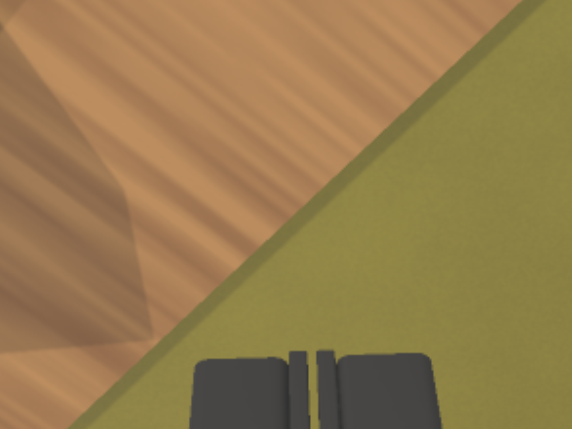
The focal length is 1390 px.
How much distance separates the camera from the surface at 471,418 (centimeters)? Leave out the unit. 22.4
What's the z-distance of the surface at 239,135 from the camera (centimeters)? Leave out the unit. 19.5
Measure how far the surface at 471,418 and the surface at 293,26 are from each other. Give it in centimeters. Leave out the unit. 7.4
